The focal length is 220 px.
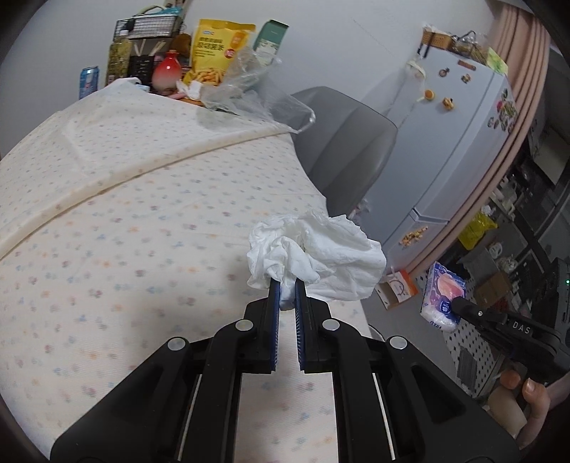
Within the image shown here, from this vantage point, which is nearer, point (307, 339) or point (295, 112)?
point (307, 339)

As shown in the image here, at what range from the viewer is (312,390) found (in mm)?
144

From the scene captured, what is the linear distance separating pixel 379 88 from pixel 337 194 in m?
0.768

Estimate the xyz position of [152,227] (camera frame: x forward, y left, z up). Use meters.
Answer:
(0.200, 0.139, 0.000)

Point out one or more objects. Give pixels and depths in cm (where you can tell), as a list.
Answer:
- crumpled white tissue (317,255): 11.4 cm
- fridge (460,142): 66.3 cm
- clear plastic bag (257,96)
- flowered cloth (143,228): 19.4 cm
- yellow snack bag (219,50): 51.4 cm

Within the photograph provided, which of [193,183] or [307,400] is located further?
[193,183]

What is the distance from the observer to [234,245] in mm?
226

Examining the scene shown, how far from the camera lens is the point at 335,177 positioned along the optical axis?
687 mm

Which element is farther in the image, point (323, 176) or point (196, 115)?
point (323, 176)

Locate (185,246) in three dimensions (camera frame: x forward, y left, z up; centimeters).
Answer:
(20.2, 9.9, -1.9)

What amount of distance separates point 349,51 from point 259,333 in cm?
116.0

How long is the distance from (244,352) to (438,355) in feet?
5.407

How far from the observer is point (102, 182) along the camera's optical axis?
193mm

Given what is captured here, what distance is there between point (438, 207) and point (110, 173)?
1.205 m

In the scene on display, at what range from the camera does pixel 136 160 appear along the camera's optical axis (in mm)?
236

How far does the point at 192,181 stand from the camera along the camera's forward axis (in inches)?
10.73

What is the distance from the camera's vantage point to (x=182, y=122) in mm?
390

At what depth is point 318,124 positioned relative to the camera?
0.723 metres
